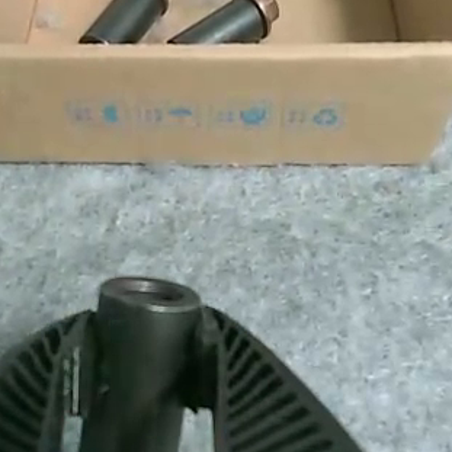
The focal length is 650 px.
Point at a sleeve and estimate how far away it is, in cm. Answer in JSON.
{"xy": [135, 400], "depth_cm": 11.7}
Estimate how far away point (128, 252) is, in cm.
20.5
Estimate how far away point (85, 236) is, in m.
0.210
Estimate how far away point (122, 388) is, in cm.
11.8
